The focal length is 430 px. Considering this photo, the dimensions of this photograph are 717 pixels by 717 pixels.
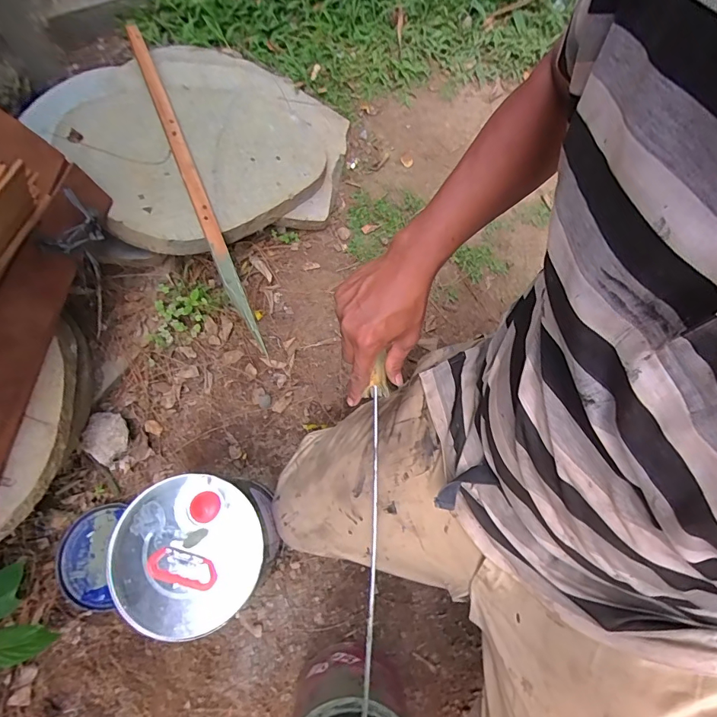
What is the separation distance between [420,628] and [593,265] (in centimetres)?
65.3

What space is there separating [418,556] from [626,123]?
45.1 cm

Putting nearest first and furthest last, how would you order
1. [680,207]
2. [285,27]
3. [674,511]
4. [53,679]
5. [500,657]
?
1. [680,207]
2. [674,511]
3. [500,657]
4. [53,679]
5. [285,27]

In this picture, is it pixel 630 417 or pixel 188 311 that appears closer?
pixel 630 417

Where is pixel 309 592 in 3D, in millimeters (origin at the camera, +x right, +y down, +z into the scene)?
(-79, 378, 694)

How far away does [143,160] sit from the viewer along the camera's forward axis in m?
0.768

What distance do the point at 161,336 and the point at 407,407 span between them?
502 millimetres

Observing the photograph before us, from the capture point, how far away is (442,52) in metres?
1.113

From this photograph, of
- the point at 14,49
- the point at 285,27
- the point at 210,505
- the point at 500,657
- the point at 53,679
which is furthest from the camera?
the point at 285,27

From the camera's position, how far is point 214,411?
30.59 inches

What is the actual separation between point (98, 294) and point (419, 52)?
0.975 m

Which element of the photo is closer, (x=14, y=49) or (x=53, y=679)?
(x=53, y=679)

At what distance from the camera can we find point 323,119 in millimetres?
958

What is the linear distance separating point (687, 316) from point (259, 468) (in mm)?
676

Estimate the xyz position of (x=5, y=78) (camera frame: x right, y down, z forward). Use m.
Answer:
(-0.694, -0.551, 0.845)

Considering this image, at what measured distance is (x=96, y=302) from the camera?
78.7 centimetres

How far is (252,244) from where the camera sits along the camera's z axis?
2.827 ft

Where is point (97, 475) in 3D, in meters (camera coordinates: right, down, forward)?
(-0.444, 0.198, 0.729)

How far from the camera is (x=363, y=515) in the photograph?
536mm

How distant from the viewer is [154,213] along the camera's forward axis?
74.2 centimetres

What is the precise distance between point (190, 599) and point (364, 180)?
2.775ft

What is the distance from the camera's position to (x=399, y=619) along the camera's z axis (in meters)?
0.681

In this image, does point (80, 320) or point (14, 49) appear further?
point (14, 49)
